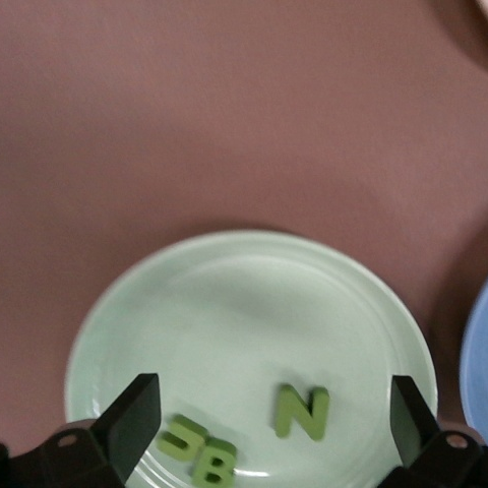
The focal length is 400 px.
1. From the camera's view, if the gripper moved a little rightward, would the space between it and the green foam letter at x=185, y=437 get larger or smaller? Answer in JSON.
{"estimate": "larger"}
2. If the gripper moved sideways into the green foam letter, which side of the gripper, right or left, would lead into the contact, as the camera sees it? Answer in JSON.
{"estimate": "left"}
